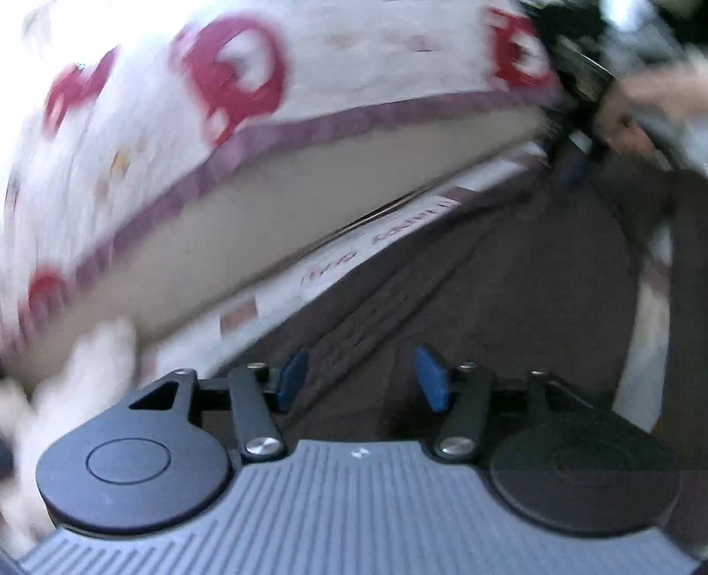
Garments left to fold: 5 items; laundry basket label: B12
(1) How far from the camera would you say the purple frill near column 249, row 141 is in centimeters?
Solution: Approx. 51.1 centimeters
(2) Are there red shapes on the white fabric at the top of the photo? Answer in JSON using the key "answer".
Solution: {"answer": "yes"}
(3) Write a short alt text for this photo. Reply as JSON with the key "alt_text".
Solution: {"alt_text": "A gripper in front of a dark brown knitted garment, with a red-and-white patterned fabric behind it"}
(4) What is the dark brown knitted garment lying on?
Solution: The dark brown knitted garment is lying on a pale patterned fabric.
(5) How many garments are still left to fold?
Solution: There are 5 items left to fold.
